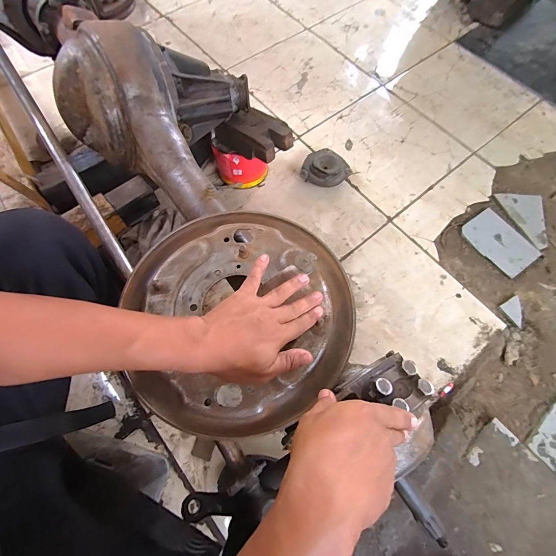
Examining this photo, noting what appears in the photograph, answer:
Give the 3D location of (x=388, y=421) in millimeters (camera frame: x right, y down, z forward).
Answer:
(103, 134, 290)

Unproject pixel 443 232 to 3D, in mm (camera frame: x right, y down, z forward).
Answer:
(470, -129, 883)

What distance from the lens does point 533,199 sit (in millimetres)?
923

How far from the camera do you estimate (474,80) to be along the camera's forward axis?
110.7 centimetres

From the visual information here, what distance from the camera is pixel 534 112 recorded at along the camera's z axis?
105.5cm

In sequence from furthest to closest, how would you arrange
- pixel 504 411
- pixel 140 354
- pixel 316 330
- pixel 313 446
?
pixel 504 411, pixel 316 330, pixel 140 354, pixel 313 446

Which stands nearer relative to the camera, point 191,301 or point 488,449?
point 191,301

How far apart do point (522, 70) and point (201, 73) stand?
1205 millimetres

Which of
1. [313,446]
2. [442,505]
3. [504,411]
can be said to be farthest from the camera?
[504,411]

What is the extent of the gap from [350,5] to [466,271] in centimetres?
116.9

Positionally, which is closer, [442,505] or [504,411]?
[442,505]

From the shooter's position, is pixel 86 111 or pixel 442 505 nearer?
pixel 86 111

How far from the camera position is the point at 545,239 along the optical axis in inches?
34.38

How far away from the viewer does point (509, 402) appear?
0.71 metres

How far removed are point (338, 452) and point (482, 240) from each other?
864 millimetres

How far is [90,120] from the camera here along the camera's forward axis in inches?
22.15

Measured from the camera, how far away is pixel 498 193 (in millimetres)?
930

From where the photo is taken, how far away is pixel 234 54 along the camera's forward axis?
1.14 metres

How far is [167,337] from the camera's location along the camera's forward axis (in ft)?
0.96

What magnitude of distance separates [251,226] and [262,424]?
0.27 m

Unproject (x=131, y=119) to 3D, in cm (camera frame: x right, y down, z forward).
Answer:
(-24.8, -26.8, 52.6)

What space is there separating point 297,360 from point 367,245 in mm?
597

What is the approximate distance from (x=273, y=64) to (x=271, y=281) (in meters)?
1.05
